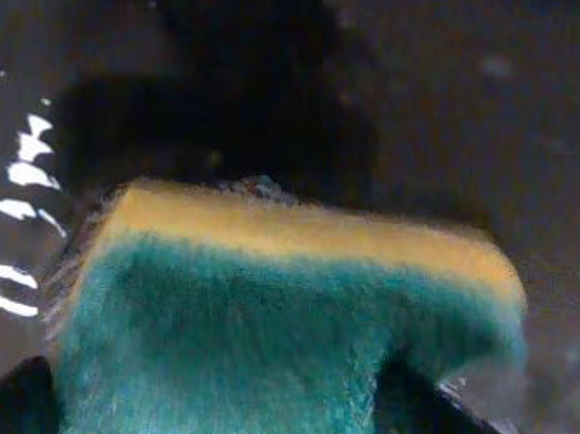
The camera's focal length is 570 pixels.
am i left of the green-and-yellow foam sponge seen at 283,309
Yes
